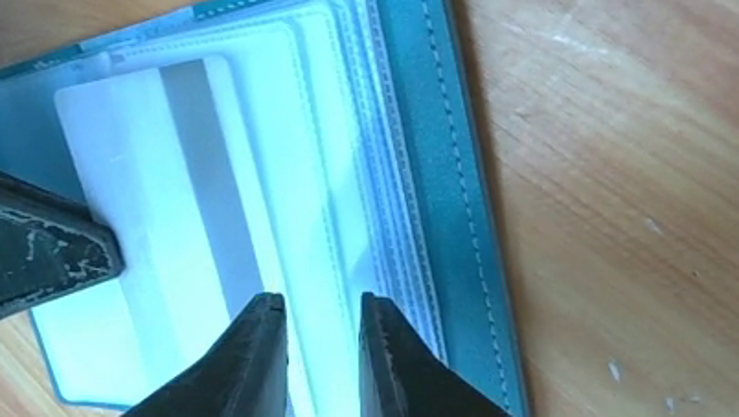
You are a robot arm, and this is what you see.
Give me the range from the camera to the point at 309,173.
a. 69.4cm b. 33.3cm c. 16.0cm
c
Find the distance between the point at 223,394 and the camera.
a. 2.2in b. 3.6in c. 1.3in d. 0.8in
b
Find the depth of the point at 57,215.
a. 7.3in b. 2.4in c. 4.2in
a
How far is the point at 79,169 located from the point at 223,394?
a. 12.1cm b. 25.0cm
a
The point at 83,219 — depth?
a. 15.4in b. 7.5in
b
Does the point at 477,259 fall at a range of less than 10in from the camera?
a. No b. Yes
b
